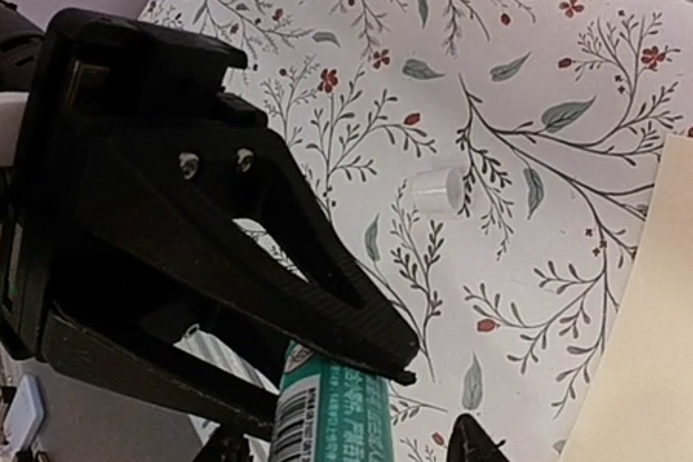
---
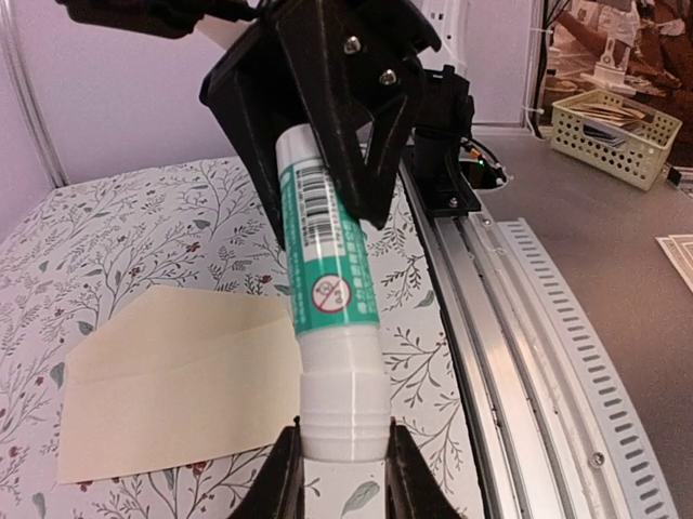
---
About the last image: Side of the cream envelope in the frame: left.
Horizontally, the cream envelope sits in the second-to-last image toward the right.
